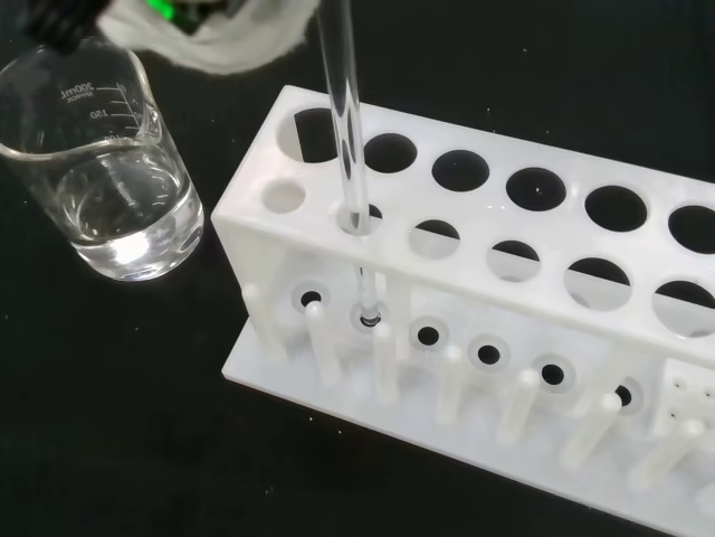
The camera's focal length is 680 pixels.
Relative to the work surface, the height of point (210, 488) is 0.0 centimetres.
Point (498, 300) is 8.8 centimetres above the work surface.
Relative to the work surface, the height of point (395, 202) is 8.9 centimetres.
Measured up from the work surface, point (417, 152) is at 8.9 centimetres.
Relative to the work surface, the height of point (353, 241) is 8.9 centimetres.
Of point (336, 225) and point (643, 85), point (643, 85) is lower.
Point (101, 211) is 5.6 centimetres above the work surface.
